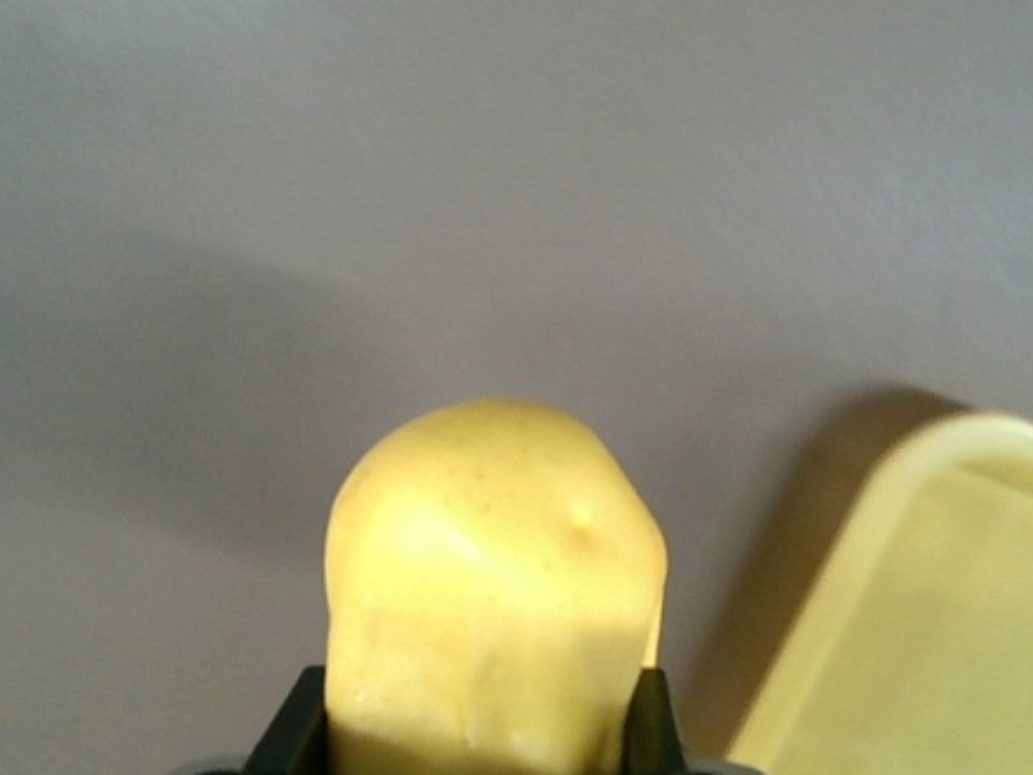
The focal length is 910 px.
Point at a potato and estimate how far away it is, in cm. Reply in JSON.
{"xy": [494, 553], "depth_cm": 13.7}
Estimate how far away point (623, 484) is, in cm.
15.7
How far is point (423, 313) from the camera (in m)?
0.292
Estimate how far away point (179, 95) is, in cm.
27.5
